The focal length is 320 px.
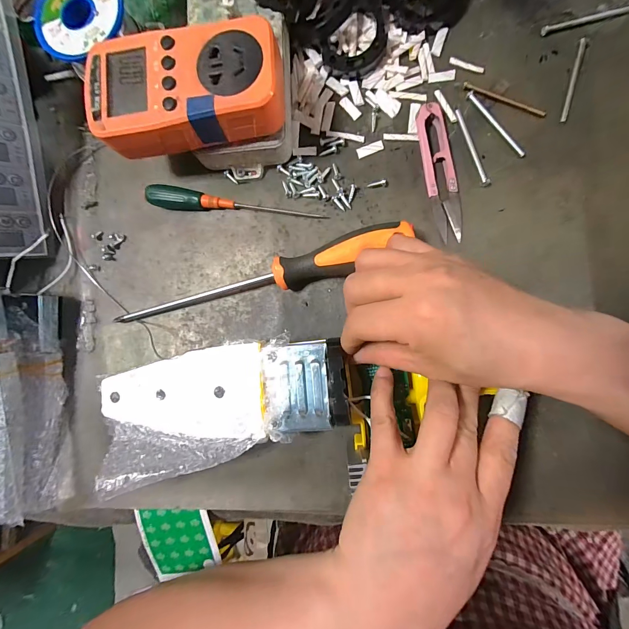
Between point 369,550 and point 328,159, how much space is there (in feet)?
0.846

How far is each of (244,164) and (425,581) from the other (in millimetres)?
286

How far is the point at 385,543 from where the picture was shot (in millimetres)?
155

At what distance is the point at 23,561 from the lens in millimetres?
1071

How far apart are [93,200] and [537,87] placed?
368mm

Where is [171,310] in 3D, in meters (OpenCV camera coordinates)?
(-0.119, -0.003, 0.263)

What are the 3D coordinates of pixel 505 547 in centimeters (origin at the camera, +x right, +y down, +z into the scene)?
(16.5, 20.2, 27.4)

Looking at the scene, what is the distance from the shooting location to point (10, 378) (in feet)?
0.758

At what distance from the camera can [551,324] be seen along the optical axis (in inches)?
6.06

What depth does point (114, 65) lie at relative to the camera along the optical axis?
20.6 cm

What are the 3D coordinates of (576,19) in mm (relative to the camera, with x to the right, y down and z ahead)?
(194, -219, 234)

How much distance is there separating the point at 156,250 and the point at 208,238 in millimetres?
48

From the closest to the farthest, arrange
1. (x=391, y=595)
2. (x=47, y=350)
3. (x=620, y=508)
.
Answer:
(x=391, y=595) < (x=620, y=508) < (x=47, y=350)

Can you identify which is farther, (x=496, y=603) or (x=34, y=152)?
(x=34, y=152)

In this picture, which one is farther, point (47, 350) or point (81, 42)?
point (47, 350)

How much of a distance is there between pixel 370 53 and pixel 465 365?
0.797 ft

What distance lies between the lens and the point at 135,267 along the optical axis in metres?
0.270

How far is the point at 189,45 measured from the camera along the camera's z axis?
199 millimetres

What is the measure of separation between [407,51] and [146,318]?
29.8 cm

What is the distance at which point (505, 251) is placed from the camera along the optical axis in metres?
0.233

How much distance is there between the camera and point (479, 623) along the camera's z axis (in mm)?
207

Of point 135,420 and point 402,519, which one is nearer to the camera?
point 402,519

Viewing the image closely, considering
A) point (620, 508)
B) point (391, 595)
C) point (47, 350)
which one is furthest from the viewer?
point (47, 350)
